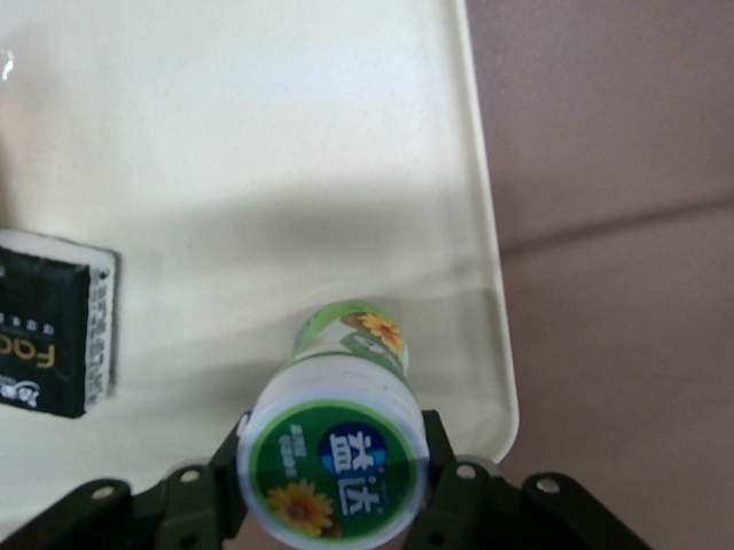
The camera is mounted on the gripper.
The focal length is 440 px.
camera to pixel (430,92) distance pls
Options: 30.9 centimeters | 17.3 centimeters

17.3 centimeters

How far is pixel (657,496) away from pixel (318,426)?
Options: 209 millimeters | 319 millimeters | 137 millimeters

209 millimeters

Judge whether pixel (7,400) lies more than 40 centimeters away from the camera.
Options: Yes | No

No

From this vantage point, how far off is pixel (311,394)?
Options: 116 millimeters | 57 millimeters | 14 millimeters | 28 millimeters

116 millimeters

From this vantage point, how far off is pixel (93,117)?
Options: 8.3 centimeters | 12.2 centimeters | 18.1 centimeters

18.1 centimeters

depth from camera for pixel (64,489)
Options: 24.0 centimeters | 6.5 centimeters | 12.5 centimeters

24.0 centimeters

